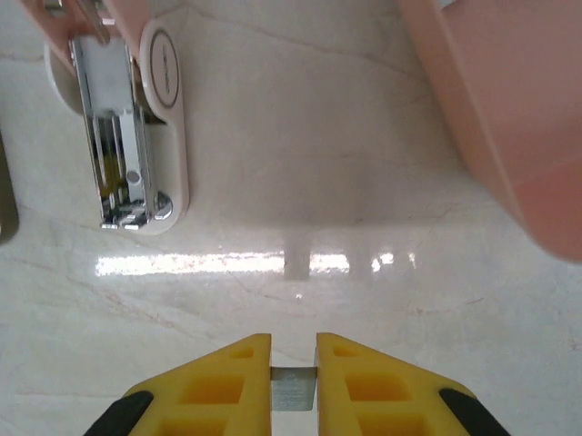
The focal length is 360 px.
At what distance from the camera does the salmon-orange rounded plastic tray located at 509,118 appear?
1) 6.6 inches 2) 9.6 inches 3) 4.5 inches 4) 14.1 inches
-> 3
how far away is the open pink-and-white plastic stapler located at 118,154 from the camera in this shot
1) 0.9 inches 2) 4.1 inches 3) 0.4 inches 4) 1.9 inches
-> 2
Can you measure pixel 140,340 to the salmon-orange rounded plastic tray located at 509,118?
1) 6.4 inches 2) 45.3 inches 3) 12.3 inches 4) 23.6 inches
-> 1
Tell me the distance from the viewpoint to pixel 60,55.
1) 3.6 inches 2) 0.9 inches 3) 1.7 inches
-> 1
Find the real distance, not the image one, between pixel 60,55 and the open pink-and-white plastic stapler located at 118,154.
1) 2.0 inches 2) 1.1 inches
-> 2
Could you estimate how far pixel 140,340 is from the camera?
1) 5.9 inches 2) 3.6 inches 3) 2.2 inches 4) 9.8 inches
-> 1
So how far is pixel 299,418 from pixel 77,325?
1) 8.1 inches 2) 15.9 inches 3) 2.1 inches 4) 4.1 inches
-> 4
